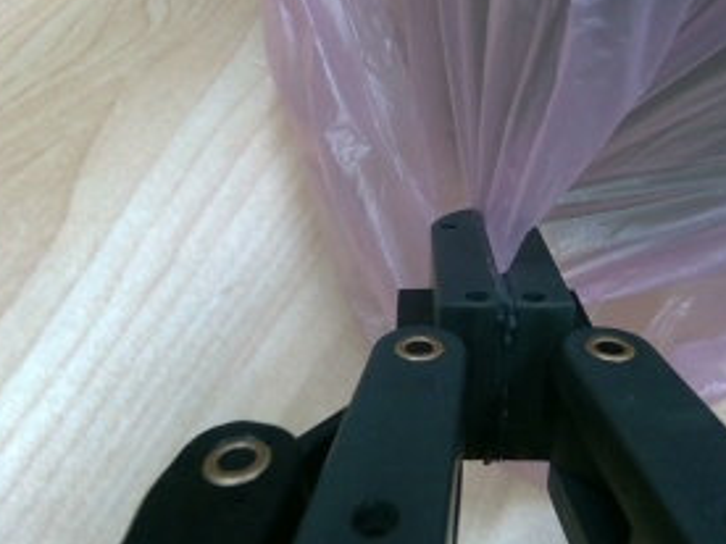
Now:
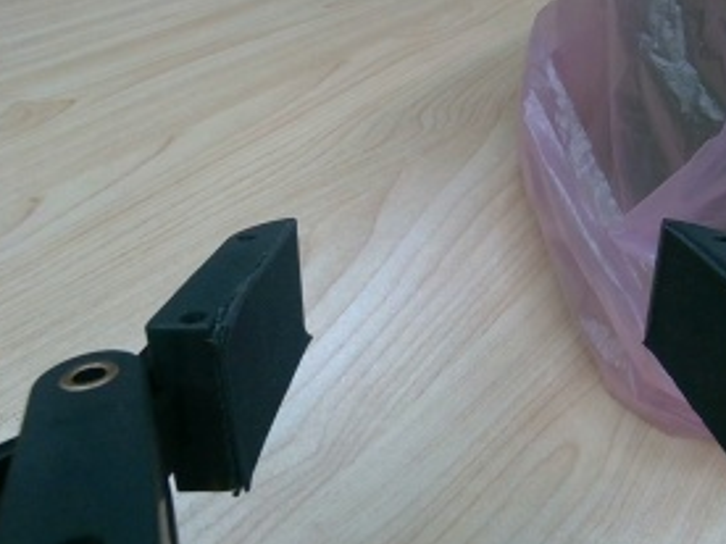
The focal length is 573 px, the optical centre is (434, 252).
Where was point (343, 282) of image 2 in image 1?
[14, 316]
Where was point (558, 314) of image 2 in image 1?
[359, 306]
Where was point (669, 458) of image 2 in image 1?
[516, 506]
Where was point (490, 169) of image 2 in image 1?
[256, 81]
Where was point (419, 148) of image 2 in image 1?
[144, 58]
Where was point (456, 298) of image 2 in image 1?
[203, 309]
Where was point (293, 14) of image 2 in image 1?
out of view
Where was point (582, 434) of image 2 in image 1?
hidden
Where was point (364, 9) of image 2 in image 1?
out of view
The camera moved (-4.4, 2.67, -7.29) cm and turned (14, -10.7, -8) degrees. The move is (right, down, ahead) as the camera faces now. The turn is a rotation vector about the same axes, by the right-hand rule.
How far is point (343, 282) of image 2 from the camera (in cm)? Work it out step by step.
Match in image 1: (14, 316)
Lens distortion: small
Without the rotation = (14, 316) rotated by (-14, 10.7, 8) degrees = (133, 399)
Shift in x = 133 − 343 = -210 px
Pixels from centre = 133 − 434 = -301 px
Depth = (focal length × move right − pixels from centre × move ahead) ÷ shift = (573 × (-4.4) − (-301) × (-7.29)) ÷ (-210) = (-2521.2 − 2194.29) ÷ (-210) = -4715.49 ÷ (-210) = 22.5 cm
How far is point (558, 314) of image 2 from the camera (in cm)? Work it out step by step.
Match in image 1: (359, 306)
Lens distortion: small
Without the rotation = (359, 306) rotated by (-14, 10.7, 8) degrees = (448, 448)
Shift in y = 448 − 314 = 134 px
Pixels from centre = 448 − 252 = 196 px
Depth = (focal length × move down − pixels from centre × move ahead) ÷ shift = (573 × 2.67 − 196 × (-7.29)) ÷ 134 = (1529.91 − (-1428.84)) ÷ 134 = 2958.75 ÷ 134 = 22.1 cm
